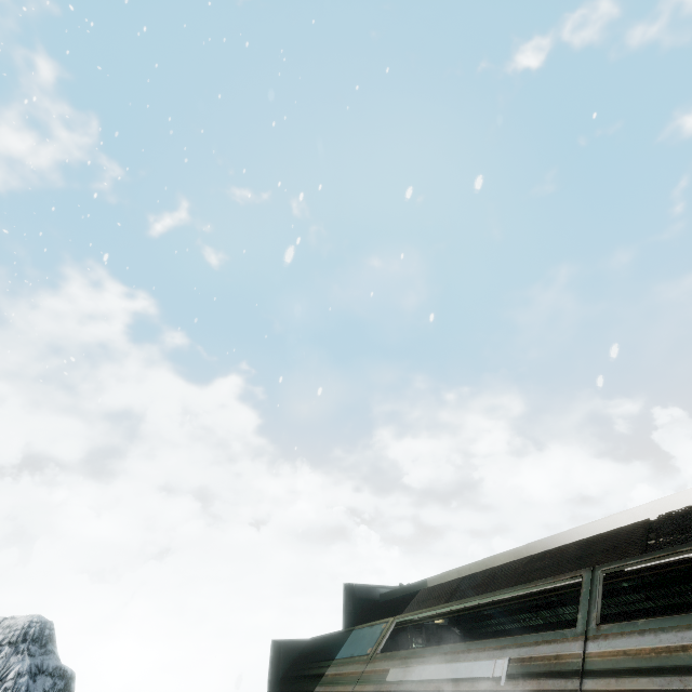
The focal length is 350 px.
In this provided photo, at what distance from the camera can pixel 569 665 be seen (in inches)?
110

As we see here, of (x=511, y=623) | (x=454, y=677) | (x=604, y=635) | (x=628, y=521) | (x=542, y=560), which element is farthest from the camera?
(x=511, y=623)

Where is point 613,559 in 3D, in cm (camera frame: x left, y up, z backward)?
(-330, -263, -426)

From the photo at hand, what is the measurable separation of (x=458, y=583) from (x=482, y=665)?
357 centimetres

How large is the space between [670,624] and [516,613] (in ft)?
23.4

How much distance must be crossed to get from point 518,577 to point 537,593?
1158 millimetres

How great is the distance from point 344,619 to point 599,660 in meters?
7.57

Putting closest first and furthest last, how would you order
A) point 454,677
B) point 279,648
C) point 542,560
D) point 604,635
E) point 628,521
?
point 604,635 → point 454,677 → point 628,521 → point 542,560 → point 279,648

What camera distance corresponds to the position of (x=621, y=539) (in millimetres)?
4535

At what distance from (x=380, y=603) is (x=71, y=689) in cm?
867

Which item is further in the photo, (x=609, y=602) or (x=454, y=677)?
(x=609, y=602)

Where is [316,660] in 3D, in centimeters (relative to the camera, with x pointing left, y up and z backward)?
(57, -603, -664)

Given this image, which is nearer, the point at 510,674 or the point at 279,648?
the point at 510,674

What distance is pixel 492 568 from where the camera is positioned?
6.28m

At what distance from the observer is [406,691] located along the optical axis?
400 cm

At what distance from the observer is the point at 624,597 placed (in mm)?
6441

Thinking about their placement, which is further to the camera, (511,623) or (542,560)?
(511,623)

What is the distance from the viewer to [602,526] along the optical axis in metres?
5.16

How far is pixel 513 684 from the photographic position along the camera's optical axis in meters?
3.03

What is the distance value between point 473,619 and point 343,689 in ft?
17.9

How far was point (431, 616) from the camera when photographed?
5727 millimetres

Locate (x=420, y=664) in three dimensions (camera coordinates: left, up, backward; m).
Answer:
(-0.90, -3.87, -4.21)

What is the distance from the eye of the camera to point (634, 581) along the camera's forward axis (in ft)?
20.6
